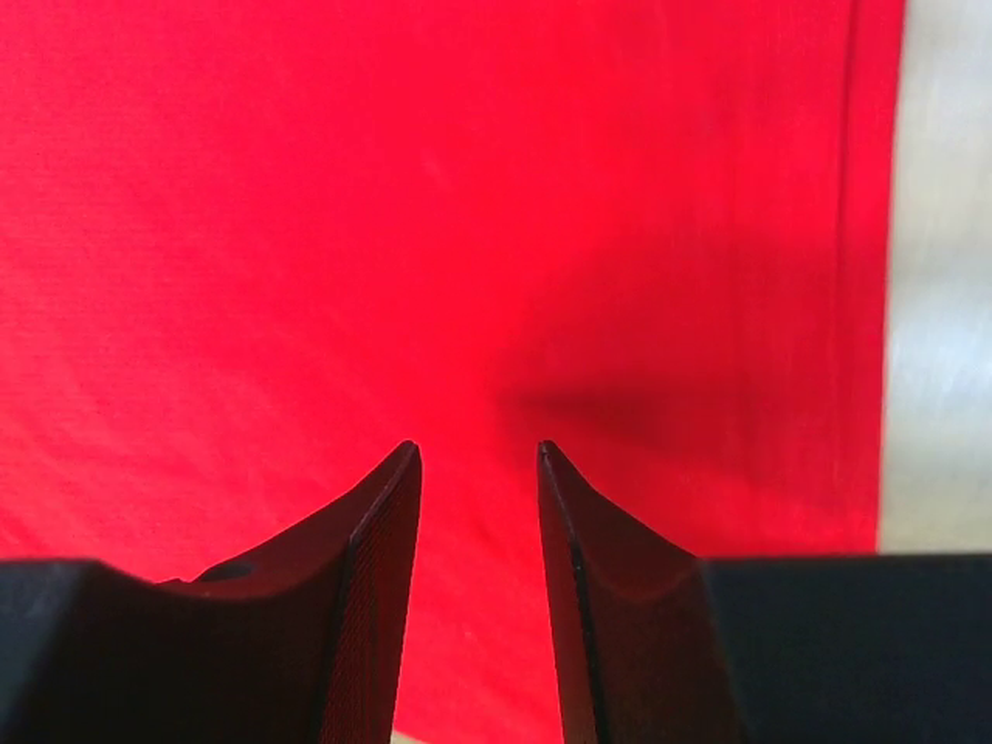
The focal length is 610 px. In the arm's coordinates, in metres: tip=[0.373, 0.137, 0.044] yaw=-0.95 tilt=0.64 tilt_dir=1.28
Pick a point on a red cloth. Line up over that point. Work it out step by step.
Red cloth: at (312, 233)
Spot straight below the gripper: (518, 412)
Error right in the picture ≈ -0.063 m
Error up in the picture ≈ 0.048 m
Picture right, in the arm's axes = (cos(yaw), sin(yaw)) = (cos(-0.95), sin(-0.95)) = (0.582, -0.813)
Picture up, in the arm's axes = (-sin(yaw), cos(yaw)) = (0.813, 0.582)
Move = error right · picture right + error up · picture up = -0.063 · (0.582, -0.813) + 0.048 · (0.813, 0.582) = (0.002, 0.079) m
New position = tip + move = (0.373, 0.137) + (0.002, 0.079) = (0.375, 0.216) m
Length of the move = √(0.002² + 0.079²) = 0.079 m
Lined up to begin with (within 0.02 m)? 0.079 ≥ 0.02, so no
